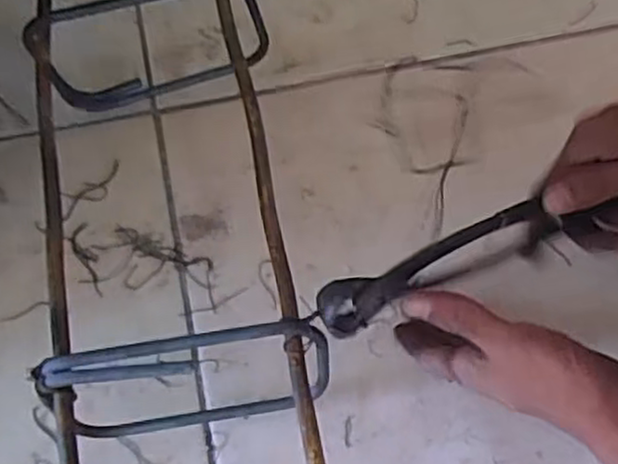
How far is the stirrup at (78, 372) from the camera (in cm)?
39.0
